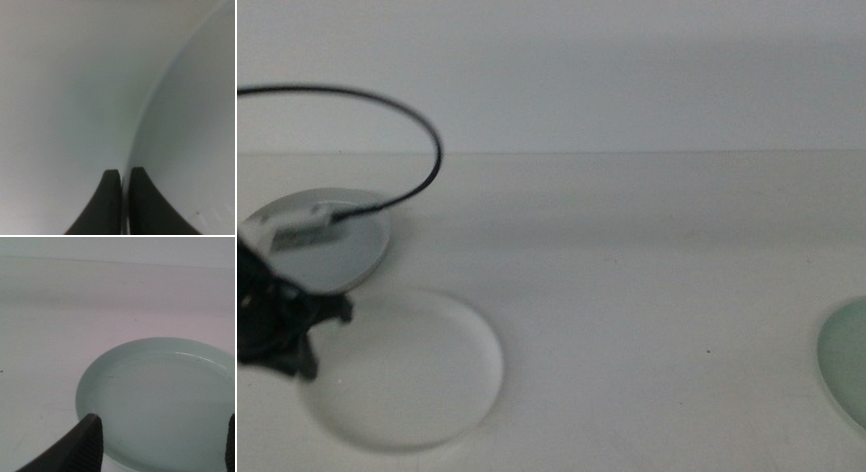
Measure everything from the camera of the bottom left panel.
> is the green bowl located at [170, 393] more right than the gripper fingers
(Y/N)
Y
> how much further does the gripper need to advance to be level with the green bowl located at [170, 393]
Spell it out.
Eighteen centimetres
